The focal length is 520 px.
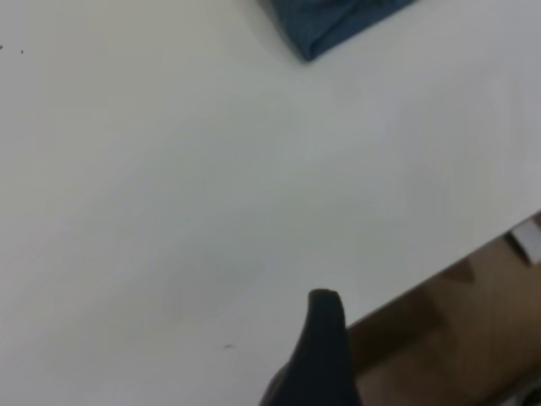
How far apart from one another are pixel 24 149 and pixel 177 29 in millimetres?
183

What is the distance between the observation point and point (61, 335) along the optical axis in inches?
15.38

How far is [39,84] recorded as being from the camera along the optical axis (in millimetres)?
493

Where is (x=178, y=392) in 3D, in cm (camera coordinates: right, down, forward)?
(-6.9, 13.0, 36.8)

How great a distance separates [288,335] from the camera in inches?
15.04

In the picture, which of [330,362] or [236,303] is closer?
[330,362]

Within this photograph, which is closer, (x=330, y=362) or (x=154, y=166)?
(x=330, y=362)

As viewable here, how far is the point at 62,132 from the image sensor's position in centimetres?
46.9

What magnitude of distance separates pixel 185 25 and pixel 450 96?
0.262 meters

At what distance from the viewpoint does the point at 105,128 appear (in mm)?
468

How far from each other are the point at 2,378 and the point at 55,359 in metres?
0.039

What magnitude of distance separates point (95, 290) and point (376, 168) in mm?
249

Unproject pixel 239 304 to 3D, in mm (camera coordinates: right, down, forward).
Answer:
(-28, 73, 394)

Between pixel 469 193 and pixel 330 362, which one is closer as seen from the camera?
pixel 330 362

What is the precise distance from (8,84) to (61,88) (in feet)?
0.177

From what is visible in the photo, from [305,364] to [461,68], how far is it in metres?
0.451

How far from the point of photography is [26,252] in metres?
0.421

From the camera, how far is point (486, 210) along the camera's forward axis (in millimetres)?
417

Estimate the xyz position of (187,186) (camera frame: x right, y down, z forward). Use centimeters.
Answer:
(-7.6, -1.9, 44.1)

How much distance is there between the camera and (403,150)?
44.6 cm

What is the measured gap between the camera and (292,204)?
0.430 m
